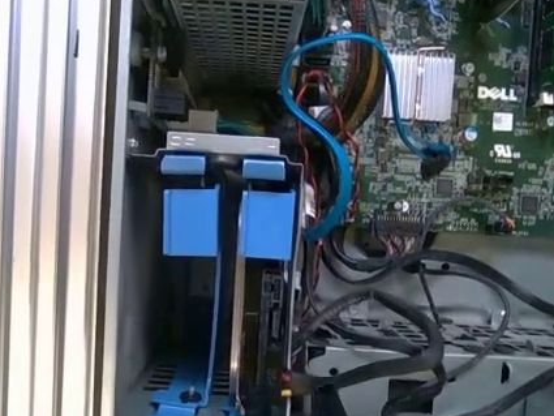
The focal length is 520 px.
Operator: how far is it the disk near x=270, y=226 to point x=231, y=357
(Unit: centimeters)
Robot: 5.8 centimeters
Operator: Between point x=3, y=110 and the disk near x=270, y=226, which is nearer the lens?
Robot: The disk near x=270, y=226
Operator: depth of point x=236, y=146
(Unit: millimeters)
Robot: 202 millimeters
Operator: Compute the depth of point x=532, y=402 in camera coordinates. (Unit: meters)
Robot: 0.258 meters
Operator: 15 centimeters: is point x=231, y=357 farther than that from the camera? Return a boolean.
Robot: True
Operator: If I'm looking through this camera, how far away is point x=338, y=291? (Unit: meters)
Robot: 0.348 meters
